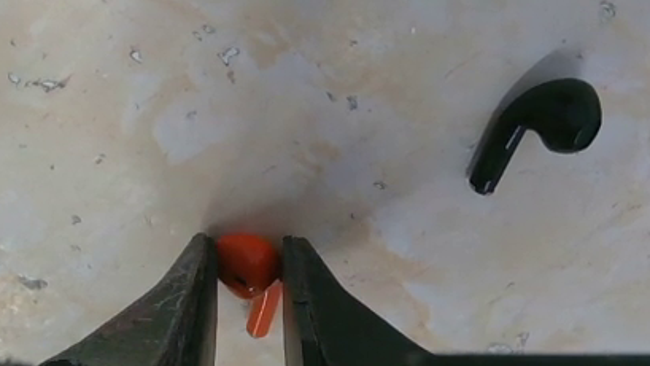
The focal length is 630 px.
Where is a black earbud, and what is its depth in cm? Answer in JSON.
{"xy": [560, 110], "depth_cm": 12.7}
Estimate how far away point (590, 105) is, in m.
0.124
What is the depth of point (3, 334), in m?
0.162
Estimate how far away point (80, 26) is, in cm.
12.4
